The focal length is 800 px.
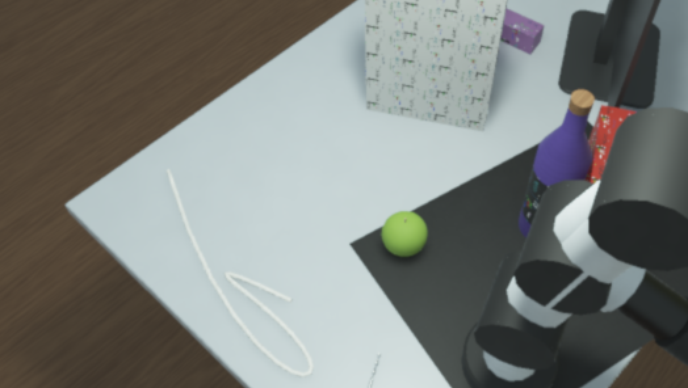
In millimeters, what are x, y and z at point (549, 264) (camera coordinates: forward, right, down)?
(811, 211, 72)

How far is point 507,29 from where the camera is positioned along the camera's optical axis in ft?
4.767

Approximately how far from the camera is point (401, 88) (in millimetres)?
1330

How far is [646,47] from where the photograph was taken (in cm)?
145.2

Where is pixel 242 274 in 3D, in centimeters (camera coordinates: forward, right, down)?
(122.2, -15.3, 12.2)

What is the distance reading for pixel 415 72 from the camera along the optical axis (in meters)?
1.290

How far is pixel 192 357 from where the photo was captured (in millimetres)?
1924

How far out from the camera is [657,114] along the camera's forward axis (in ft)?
2.312

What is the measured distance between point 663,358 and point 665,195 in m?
1.380

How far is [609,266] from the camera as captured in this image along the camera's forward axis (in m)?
0.772

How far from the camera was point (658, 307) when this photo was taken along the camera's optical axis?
33.42 inches

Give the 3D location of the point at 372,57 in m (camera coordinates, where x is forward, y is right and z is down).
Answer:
(1.287, 0.046, -0.220)

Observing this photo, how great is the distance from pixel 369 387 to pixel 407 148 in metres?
0.426

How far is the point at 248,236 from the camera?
126.0cm

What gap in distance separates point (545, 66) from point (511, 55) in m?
0.066
